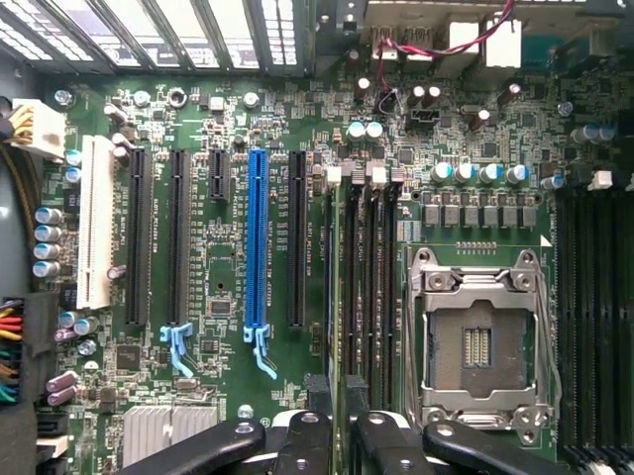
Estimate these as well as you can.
Distance (the surface at (447, 119), the surface at (303, 276)): 0.115 metres
ram position in the image: (336, 297)
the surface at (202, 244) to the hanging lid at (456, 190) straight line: no hanging lid visible
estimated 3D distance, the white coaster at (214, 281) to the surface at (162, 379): not in the image
